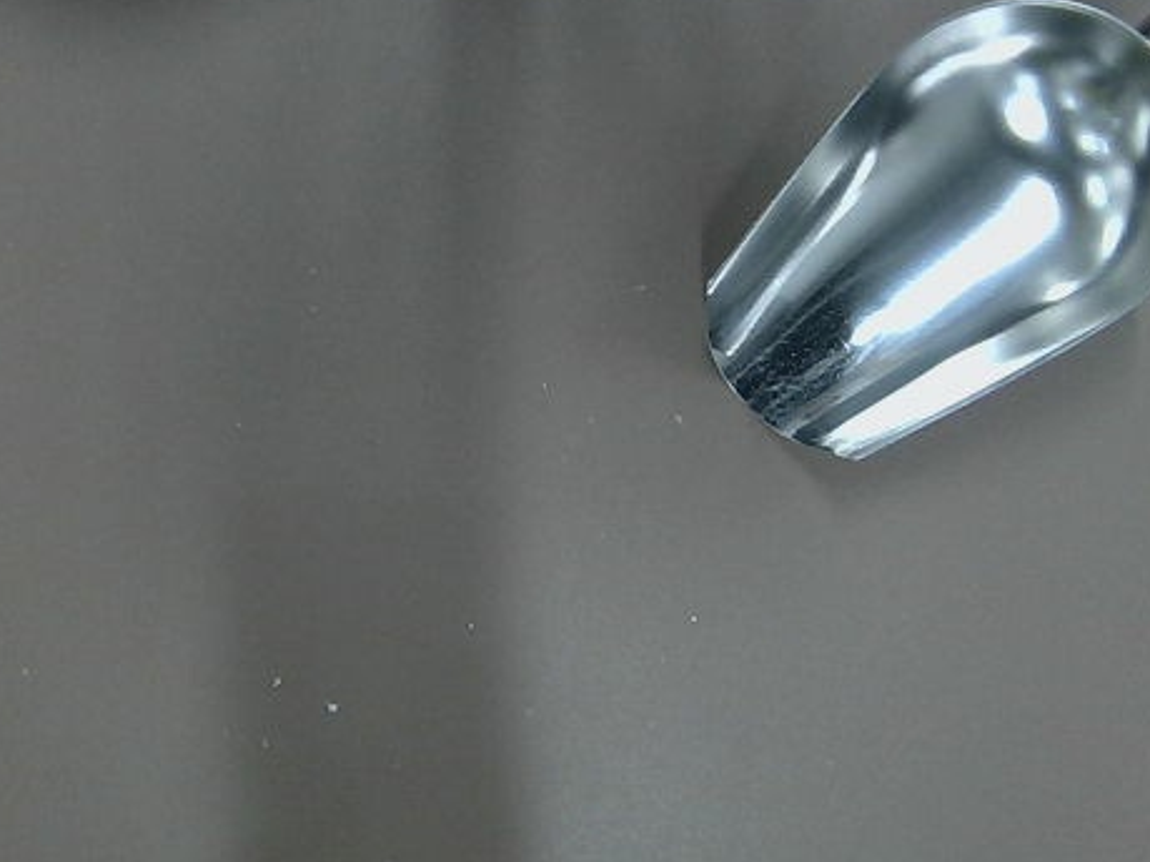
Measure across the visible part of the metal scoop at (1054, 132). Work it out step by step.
Actual size ≈ 9.3 cm
Opposite edges: (985, 7), (1145, 294)
Apparent size = √((1145 - 985)² + (294 - 7)²) = 329 px
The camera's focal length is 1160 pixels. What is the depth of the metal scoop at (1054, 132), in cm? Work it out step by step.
Depth = focal length × actual size / apparent size = 1160 × 9.3 / 329 = 32.8 cm
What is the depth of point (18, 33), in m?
0.377
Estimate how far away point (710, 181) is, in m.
0.367
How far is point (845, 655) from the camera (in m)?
0.360
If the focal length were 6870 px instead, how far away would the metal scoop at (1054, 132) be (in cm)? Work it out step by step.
Depth = focal length × actual size / apparent size = 6870 × 9.3 / 329 = 194.2 cm
